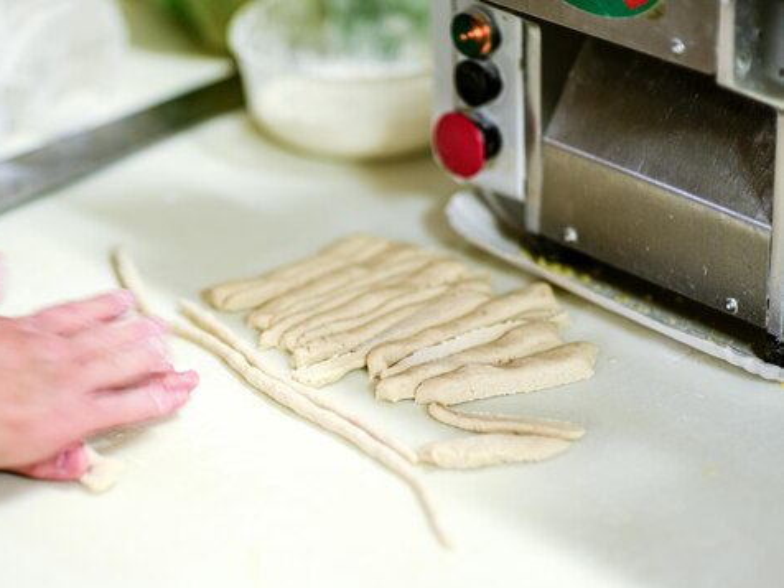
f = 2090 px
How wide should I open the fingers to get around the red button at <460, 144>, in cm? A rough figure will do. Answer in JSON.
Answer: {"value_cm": 4}
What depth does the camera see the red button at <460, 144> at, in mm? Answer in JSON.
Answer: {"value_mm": 1371}
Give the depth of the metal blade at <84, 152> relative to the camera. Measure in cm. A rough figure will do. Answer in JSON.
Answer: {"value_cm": 160}
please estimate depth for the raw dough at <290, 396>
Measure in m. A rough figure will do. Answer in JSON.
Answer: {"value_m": 1.28}
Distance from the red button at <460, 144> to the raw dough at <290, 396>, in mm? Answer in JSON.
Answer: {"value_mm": 219}
